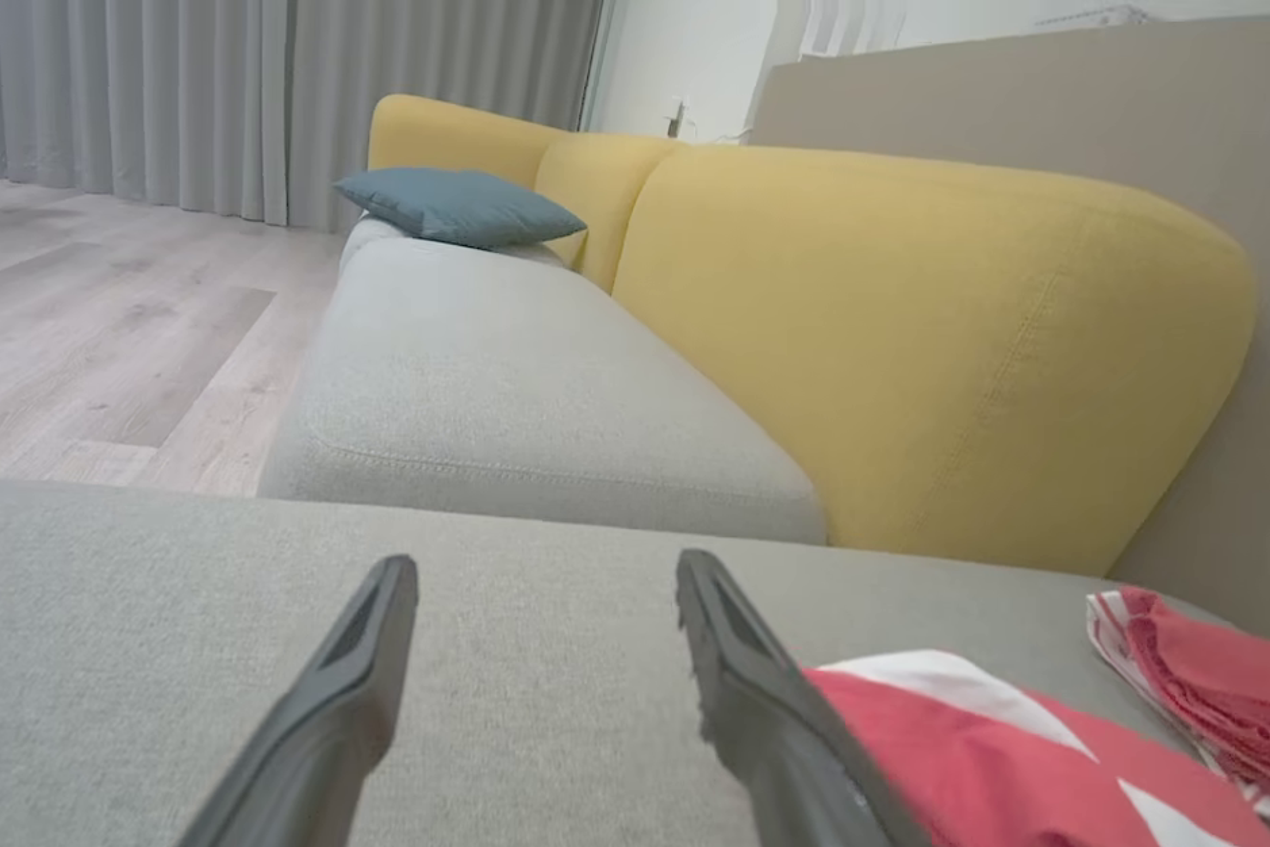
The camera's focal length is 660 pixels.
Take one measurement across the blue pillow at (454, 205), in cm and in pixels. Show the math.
Real size ≈ 65.4 cm
Opposite edges: (335, 185), (585, 227)
Apparent size = √((585 - 335)² + (227 - 185)²) = 254 px
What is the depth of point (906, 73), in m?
1.143
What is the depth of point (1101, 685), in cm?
37.5
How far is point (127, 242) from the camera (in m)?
2.369
